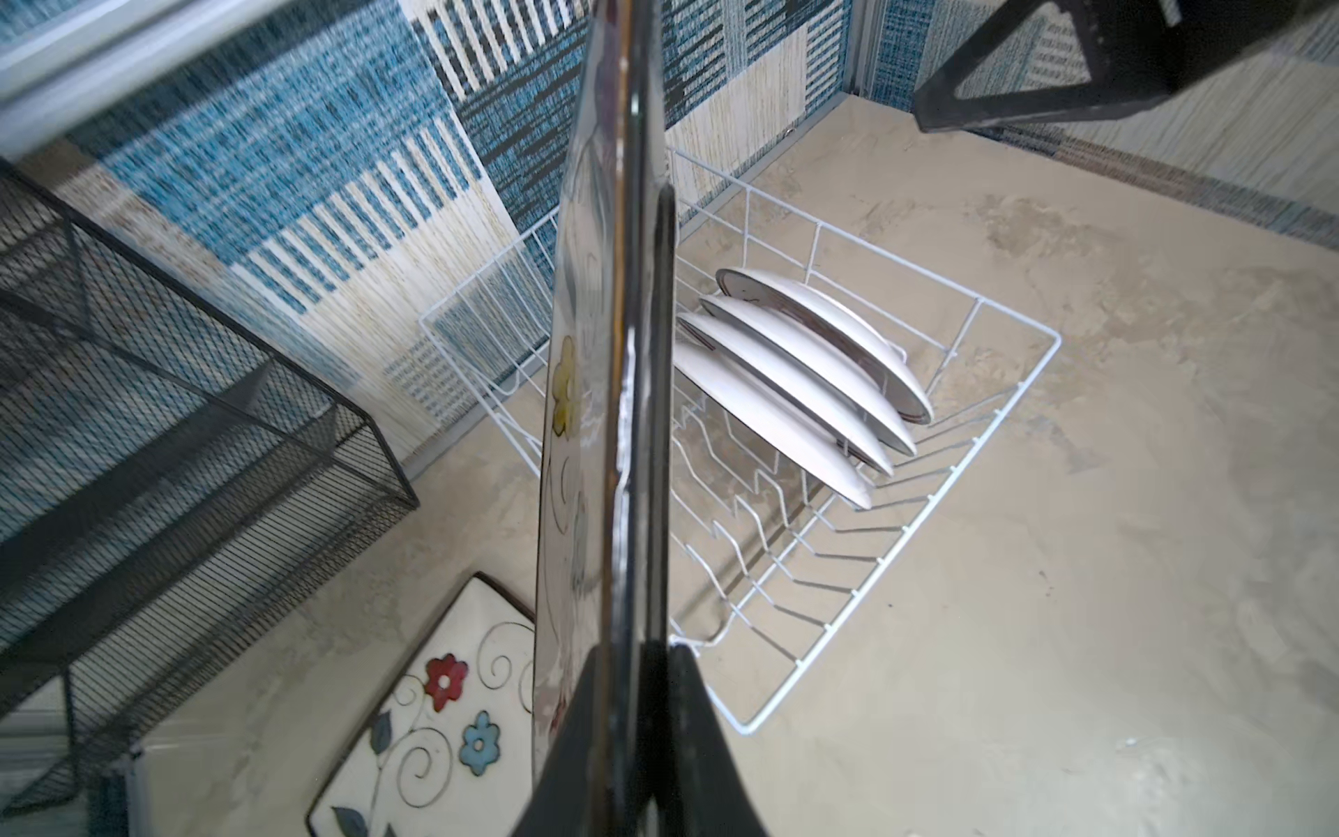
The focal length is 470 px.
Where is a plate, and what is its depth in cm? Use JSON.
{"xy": [746, 283], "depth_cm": 33.5}
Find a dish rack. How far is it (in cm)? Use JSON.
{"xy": [778, 559], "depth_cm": 39.9}
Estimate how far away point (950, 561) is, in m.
0.38
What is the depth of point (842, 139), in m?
0.65
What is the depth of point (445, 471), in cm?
52.7
